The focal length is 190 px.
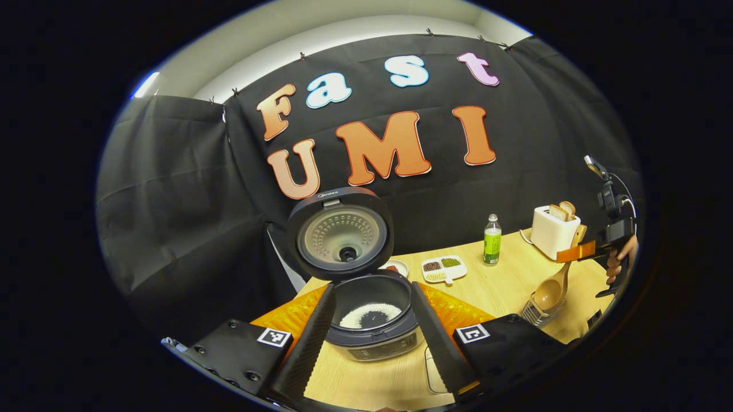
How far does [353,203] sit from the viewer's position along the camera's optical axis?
1.135 ft

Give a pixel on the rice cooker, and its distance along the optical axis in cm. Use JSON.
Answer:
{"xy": [375, 335], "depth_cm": 24.8}

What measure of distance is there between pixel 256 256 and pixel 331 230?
2.693 feet

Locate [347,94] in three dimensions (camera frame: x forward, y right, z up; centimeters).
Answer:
(69.1, -8.1, 60.3)

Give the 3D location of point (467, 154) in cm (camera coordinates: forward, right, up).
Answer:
(64.5, 42.4, 25.6)

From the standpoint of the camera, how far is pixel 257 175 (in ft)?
3.152

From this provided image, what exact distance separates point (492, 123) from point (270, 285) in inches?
60.61

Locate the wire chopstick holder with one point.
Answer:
[534, 315]

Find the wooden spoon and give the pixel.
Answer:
[552, 288]

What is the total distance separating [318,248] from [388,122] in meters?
0.618

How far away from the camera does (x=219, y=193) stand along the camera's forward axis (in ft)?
2.481

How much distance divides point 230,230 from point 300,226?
28.94 inches

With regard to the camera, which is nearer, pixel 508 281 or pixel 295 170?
pixel 508 281

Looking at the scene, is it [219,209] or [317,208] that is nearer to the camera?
[317,208]

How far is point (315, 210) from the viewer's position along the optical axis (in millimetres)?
340

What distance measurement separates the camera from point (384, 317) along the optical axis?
381mm

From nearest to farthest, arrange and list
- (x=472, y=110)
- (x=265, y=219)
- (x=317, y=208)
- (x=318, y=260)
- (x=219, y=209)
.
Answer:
(x=317, y=208) → (x=318, y=260) → (x=472, y=110) → (x=219, y=209) → (x=265, y=219)

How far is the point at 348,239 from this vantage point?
0.414 m

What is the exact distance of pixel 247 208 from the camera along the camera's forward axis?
3.108 ft

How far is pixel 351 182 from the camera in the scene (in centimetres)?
80.6
